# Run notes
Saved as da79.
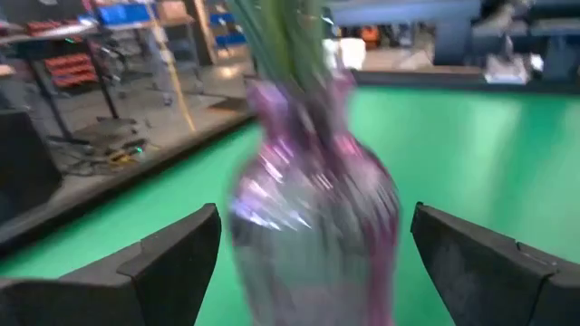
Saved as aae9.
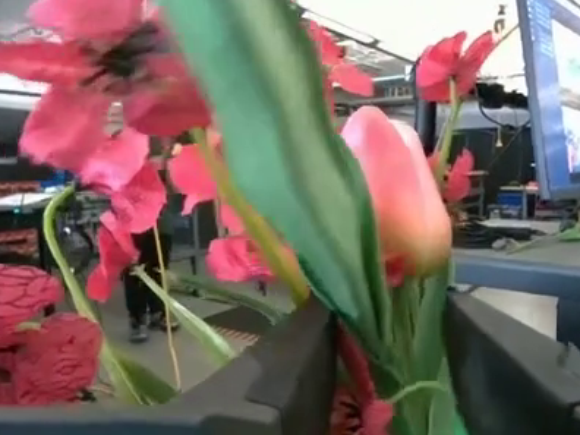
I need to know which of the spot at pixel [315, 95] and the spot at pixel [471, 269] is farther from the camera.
The spot at pixel [471, 269] is further away.

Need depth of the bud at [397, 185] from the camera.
10.8 cm or so.

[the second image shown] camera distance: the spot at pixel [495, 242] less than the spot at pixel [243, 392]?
no

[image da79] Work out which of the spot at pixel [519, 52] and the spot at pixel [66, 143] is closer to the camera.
Pretty sure it's the spot at pixel [519, 52].

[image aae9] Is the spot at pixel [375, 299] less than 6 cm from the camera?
no

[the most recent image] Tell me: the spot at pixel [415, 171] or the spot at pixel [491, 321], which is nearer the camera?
Pretty sure it's the spot at pixel [491, 321].

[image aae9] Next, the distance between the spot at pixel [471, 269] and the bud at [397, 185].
Approximately 84.1 cm.

